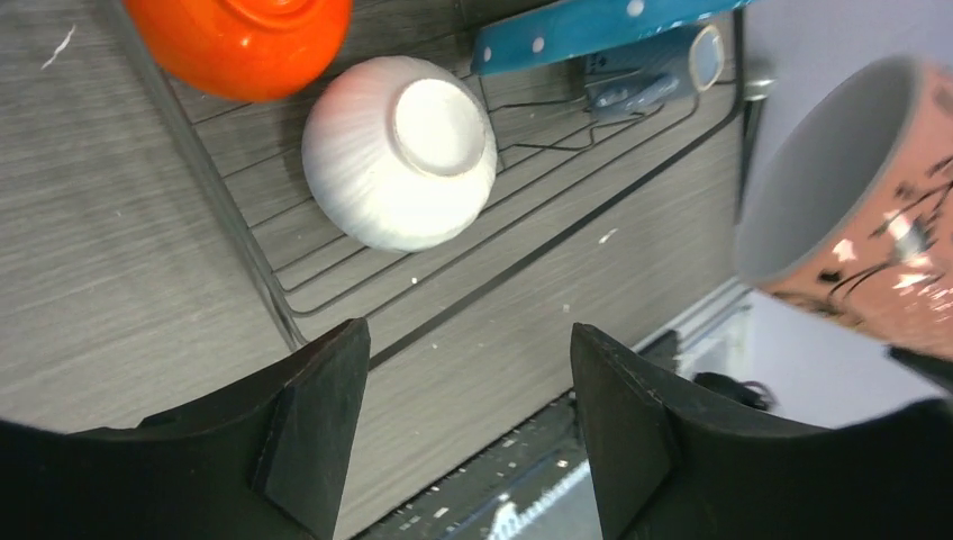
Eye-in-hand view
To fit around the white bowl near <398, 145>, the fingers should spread 105mm.
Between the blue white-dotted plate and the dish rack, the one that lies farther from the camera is the dish rack.
